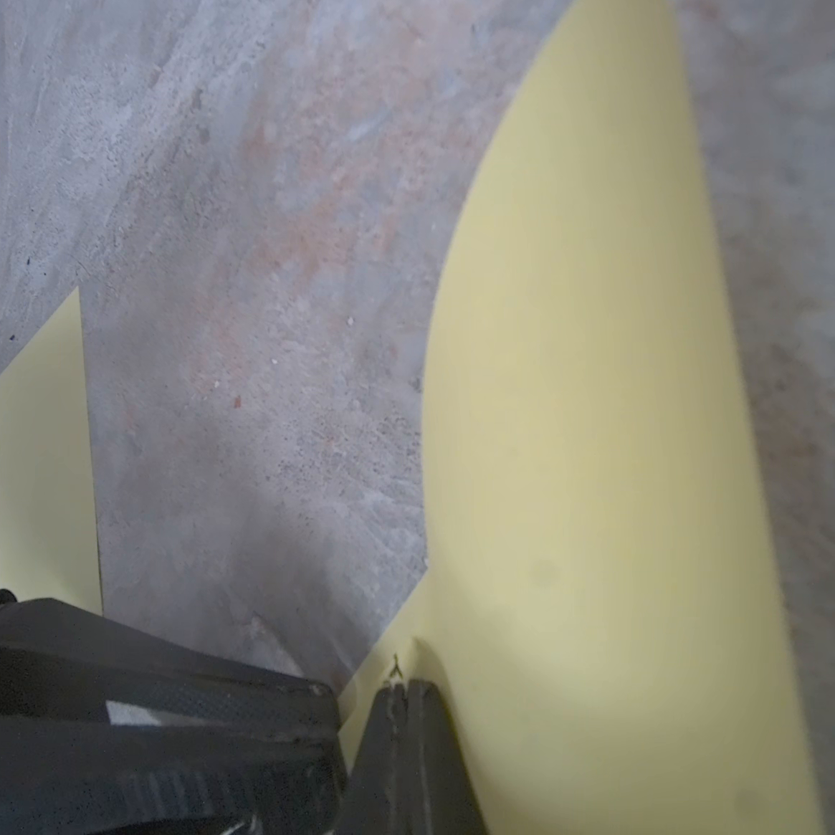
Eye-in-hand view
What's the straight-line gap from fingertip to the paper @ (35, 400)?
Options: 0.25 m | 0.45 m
0.25 m
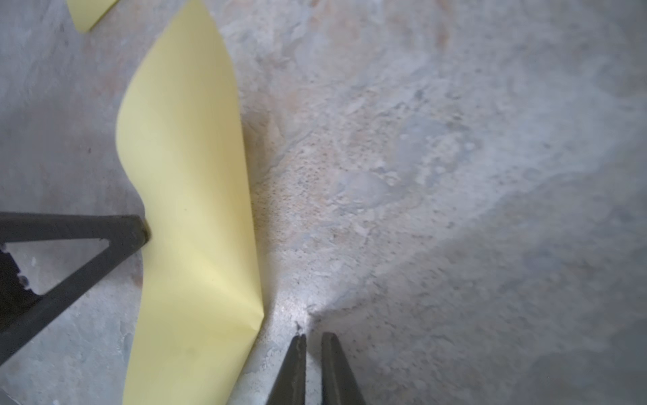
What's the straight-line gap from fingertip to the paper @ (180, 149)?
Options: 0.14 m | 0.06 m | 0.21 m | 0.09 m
0.09 m
